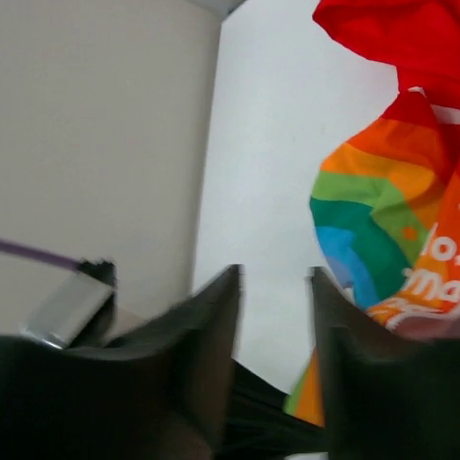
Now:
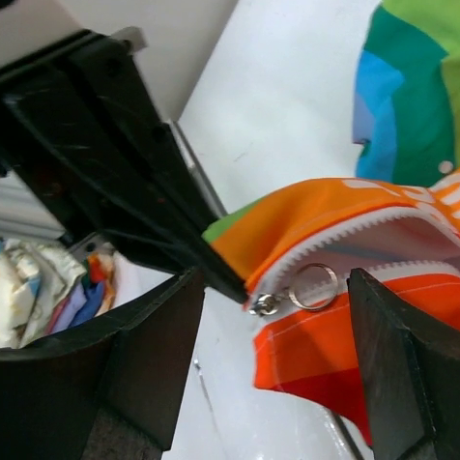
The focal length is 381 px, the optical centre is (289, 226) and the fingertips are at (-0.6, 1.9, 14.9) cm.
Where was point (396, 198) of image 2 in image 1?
[388, 313]
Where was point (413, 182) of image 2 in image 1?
[391, 290]
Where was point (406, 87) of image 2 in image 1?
[356, 237]
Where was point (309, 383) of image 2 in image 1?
out of view
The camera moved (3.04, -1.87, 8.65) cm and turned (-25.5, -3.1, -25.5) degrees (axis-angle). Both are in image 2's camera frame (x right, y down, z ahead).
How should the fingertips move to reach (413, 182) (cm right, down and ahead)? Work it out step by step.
Match in image 1: (391, 290)
Lens distortion: too large to triangulate
Depth by eye: about 23.7 cm
Right of the camera = (x - centre x) * depth / focal length = (413 - 289) * 23.7 / 381 = 7.7 cm
Down from the camera = (y - centre y) * depth / focal length = (182 - 226) * 23.7 / 381 = -2.7 cm
Offset = (right, down, depth) - fingertips = (7.7, -2.7, 23.7) - (-0.6, 1.9, 14.9) = (8.3, -4.6, 8.8) cm
Between the fingers? no
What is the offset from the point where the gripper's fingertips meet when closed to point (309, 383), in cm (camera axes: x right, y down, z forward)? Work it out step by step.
Match in image 1: out of view, so can't triangulate
Depth by eye: about 16.0 cm
Right of the camera = (x - centre x) * depth / focal length = (309 - 289) * 16.0 / 381 = 0.8 cm
Down from the camera = (y - centre y) * depth / focal length = (383 - 226) * 16.0 / 381 = 6.6 cm
Offset = (right, down, depth) - fingertips = (0.8, 6.6, 16.0) - (-0.6, 1.9, 14.9) = (1.4, 4.7, 1.1) cm
Between the fingers? no
